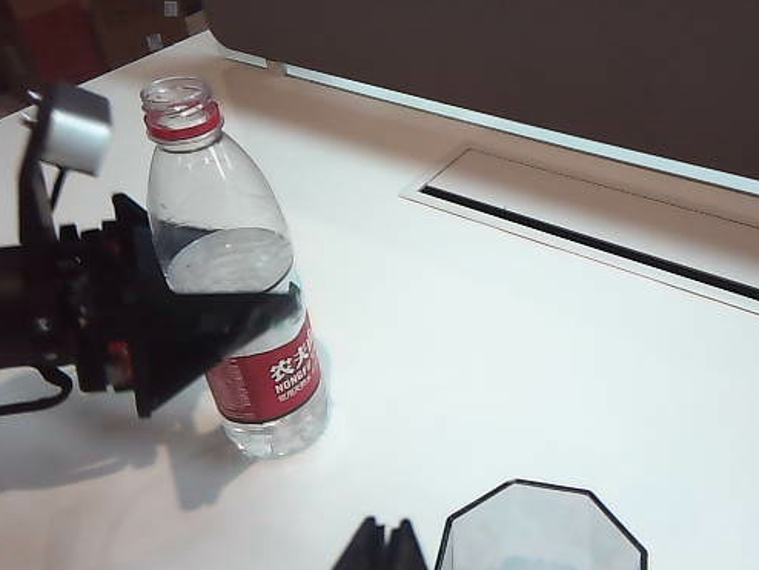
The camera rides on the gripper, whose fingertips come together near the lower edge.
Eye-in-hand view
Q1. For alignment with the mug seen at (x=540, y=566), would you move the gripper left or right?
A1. Right.

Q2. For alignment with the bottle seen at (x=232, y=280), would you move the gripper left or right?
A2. Left.

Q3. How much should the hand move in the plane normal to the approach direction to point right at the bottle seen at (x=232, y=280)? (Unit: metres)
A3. 0.102 metres left; 0.094 metres down.

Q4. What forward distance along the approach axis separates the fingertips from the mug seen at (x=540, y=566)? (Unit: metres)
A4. Approx. 0.141 metres.

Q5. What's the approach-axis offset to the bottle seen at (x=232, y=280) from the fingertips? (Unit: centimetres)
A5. Approx. 21.9 centimetres.

